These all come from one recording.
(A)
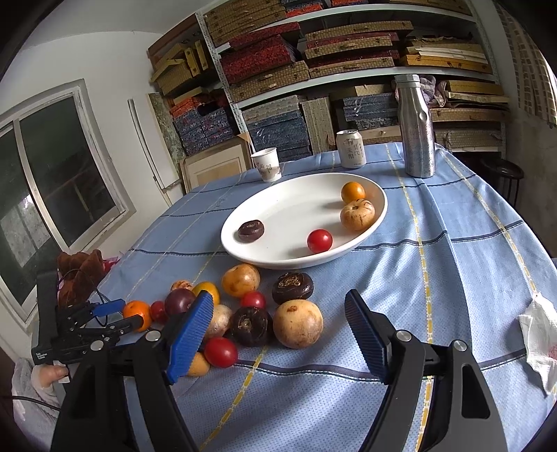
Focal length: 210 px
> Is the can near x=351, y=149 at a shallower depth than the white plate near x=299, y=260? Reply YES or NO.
NO
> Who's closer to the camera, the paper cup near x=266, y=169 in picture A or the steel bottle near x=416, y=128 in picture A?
the steel bottle
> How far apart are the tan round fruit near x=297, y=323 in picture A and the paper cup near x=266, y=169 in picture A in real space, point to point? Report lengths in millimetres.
466 mm
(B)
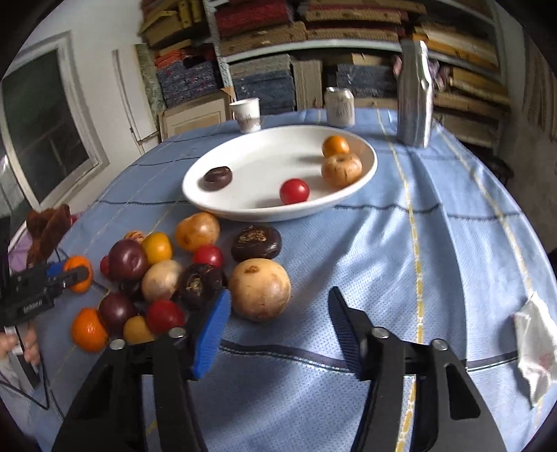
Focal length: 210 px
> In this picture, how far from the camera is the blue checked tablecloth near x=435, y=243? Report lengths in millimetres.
162 mm
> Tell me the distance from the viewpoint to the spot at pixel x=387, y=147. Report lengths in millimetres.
328 mm
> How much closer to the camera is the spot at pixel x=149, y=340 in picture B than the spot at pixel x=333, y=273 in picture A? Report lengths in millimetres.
109 mm
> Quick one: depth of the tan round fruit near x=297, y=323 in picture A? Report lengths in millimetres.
166 mm
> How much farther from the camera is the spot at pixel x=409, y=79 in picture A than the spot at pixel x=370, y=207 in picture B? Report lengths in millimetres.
38 mm
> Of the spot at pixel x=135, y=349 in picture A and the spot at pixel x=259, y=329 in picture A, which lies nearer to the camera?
the spot at pixel x=135, y=349 in picture A
